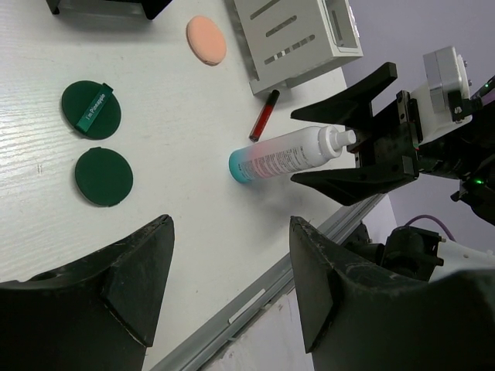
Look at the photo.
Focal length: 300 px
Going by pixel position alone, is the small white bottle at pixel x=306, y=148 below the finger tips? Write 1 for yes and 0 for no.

0.

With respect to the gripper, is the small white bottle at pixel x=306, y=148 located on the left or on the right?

Right.

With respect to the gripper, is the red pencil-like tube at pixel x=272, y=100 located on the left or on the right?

Right.

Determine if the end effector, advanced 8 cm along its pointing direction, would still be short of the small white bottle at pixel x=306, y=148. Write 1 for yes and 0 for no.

1

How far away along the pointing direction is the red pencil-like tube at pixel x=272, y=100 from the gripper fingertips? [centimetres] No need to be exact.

~31 cm.

